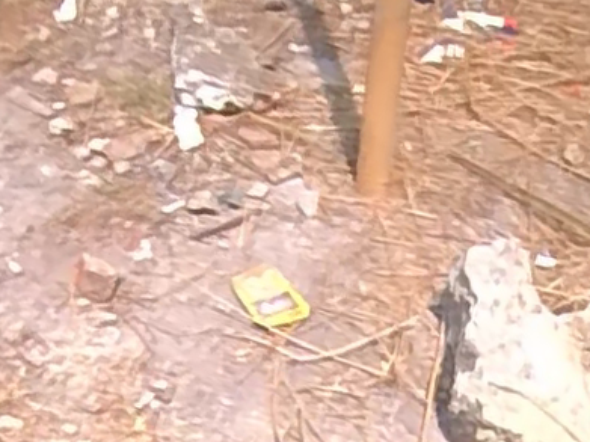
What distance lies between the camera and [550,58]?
161.3cm

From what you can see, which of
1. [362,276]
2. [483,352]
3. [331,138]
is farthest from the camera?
[331,138]

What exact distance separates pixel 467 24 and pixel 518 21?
0.100m

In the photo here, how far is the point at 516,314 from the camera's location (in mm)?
1074

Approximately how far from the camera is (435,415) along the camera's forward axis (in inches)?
42.08

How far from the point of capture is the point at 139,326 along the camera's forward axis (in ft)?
3.781

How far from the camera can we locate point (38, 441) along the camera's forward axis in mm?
1012

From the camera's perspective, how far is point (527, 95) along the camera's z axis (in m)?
1.534

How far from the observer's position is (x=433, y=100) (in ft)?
4.954

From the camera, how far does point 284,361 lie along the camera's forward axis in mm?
1118

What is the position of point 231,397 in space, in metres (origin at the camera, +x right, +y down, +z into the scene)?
(-0.070, 0.197, 1.072)

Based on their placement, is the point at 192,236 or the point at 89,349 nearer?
the point at 89,349

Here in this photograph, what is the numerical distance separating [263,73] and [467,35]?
1.254 ft

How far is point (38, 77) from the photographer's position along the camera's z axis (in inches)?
58.02

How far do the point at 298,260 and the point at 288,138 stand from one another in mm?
241

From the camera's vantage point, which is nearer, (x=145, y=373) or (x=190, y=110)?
(x=145, y=373)

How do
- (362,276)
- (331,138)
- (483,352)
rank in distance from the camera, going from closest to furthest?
(483,352)
(362,276)
(331,138)

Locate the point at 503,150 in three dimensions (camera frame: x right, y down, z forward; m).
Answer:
(0.319, -0.109, 1.451)

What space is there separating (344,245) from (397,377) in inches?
8.77

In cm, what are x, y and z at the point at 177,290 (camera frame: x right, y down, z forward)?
(-14.3, 8.6, 119.3)

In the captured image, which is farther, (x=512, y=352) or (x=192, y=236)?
(x=192, y=236)

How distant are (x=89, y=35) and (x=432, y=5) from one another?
0.581m

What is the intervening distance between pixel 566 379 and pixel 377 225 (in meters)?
0.367
